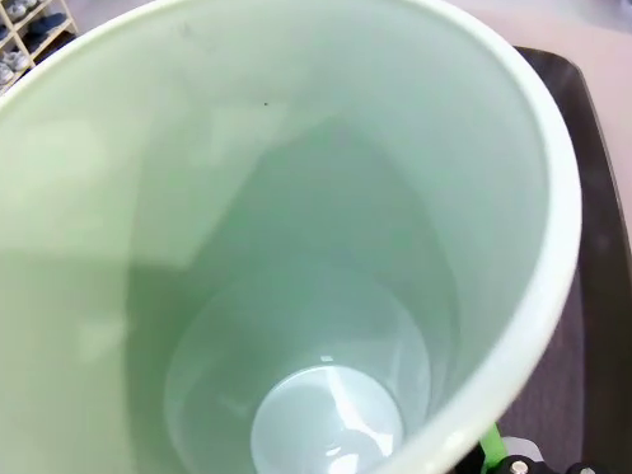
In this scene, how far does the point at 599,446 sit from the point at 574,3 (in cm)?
265.7

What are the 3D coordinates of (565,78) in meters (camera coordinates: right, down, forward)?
(0.163, -0.106, 0.261)

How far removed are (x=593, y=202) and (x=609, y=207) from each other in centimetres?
1.1

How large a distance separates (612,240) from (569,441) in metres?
0.095

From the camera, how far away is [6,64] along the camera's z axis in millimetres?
2222

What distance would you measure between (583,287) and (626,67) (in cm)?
22.5

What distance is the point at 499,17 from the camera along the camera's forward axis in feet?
1.132

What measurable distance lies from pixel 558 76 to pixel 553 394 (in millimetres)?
208

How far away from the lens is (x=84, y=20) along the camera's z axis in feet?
9.252

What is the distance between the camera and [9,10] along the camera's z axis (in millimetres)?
2172

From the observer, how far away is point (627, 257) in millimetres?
177

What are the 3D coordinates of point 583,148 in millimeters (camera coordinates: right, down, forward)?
(151, -52, 229)

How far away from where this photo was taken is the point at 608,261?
0.184 m

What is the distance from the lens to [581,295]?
0.617 feet

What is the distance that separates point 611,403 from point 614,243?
0.076 m

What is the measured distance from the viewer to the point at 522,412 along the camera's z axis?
0.542ft

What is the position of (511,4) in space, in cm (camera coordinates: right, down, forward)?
(100.4, -121.3, 203.2)

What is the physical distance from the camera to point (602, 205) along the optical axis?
201 mm
